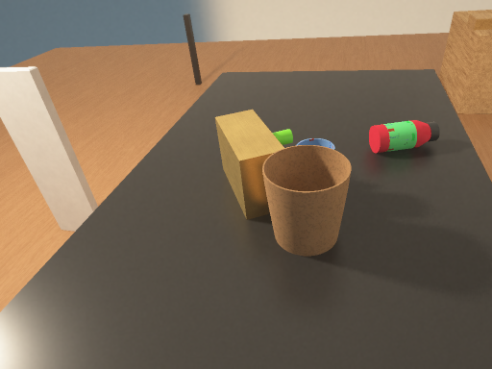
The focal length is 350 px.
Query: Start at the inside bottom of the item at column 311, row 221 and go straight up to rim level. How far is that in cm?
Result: 9 centimetres
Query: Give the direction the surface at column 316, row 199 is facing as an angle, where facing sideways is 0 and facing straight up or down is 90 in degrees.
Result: 4 degrees
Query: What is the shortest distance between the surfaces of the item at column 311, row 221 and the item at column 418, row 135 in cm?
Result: 16 centimetres
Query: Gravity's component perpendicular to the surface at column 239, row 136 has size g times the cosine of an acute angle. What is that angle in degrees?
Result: 0 degrees
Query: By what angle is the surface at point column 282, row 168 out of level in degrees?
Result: 85 degrees
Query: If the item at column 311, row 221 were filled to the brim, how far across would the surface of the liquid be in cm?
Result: 9 centimetres
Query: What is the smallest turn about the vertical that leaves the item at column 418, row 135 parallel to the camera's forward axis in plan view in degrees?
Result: 88 degrees
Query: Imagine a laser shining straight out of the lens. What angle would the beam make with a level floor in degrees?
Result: 35 degrees
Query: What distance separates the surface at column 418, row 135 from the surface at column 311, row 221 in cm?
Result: 28 centimetres
